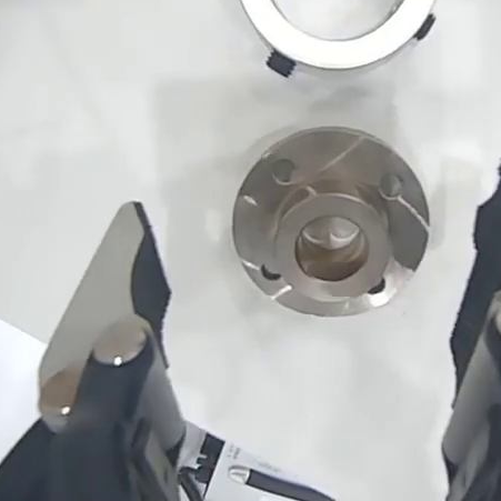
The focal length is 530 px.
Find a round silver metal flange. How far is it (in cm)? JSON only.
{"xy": [332, 214], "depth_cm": 12.7}
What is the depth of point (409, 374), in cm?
17.3
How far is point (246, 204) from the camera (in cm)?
13.1
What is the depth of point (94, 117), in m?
0.148
